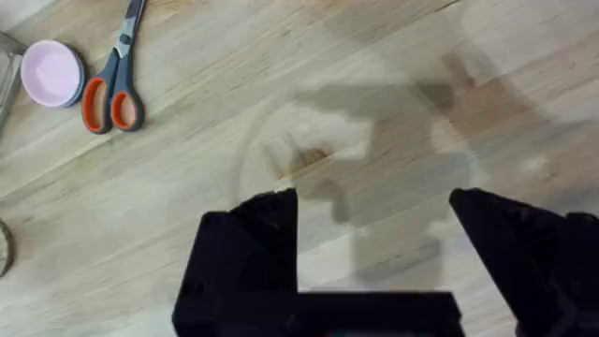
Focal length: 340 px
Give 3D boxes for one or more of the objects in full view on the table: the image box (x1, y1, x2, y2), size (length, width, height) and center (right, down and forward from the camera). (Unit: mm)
- pink round lid: [21, 40, 82, 108], [78, 75, 15], [-305, -117, 424] mm

